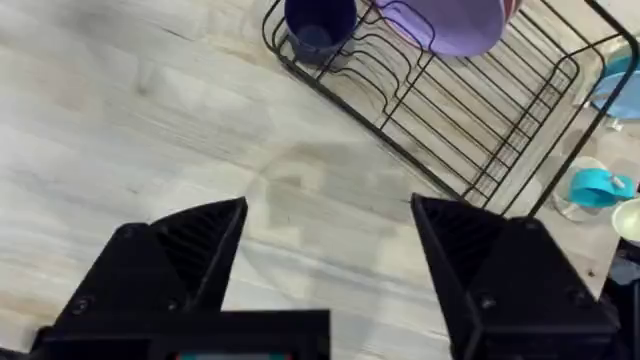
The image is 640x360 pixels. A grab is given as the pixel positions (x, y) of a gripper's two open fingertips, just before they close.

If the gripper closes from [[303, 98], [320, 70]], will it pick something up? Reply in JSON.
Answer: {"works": true}

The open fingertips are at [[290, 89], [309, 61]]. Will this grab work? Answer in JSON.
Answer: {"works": true}

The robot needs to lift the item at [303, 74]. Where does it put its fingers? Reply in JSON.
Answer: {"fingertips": [[295, 84], [307, 67]]}

